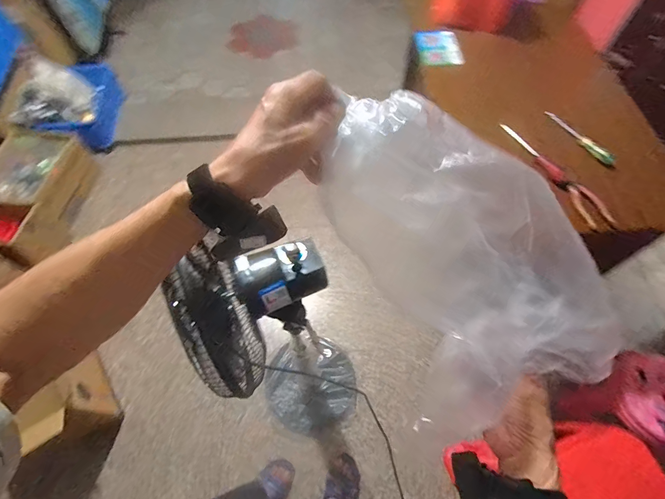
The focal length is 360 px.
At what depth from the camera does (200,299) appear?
62.9cm

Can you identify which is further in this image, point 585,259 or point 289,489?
point 289,489

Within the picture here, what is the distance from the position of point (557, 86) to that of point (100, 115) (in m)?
1.923

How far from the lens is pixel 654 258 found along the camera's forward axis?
1586 millimetres

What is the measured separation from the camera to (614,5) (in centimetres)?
147.4

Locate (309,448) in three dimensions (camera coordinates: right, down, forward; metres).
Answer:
(-0.078, 0.679, 1.246)

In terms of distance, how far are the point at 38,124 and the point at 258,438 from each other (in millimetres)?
1684

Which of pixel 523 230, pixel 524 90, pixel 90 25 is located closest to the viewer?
pixel 523 230

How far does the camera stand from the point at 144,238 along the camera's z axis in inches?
11.50

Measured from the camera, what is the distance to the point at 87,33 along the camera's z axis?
6.646 feet

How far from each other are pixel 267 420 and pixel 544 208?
3.938ft

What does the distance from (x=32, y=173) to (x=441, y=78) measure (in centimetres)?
164.9

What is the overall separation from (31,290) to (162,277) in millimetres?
92

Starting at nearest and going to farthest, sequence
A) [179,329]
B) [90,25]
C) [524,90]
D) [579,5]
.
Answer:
[179,329] < [524,90] < [579,5] < [90,25]

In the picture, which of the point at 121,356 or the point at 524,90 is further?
the point at 121,356

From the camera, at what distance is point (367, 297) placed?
4.938ft

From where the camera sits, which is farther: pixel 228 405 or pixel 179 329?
pixel 228 405

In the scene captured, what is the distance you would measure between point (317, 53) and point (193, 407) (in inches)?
73.61

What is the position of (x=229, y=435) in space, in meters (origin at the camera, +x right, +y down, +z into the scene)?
(-0.365, 0.656, 1.285)

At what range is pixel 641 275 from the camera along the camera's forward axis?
5.305 feet

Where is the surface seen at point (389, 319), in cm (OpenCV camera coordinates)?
(22.9, 28.4, 146.8)

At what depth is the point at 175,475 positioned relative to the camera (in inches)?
47.52

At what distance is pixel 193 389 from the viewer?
133.8 cm
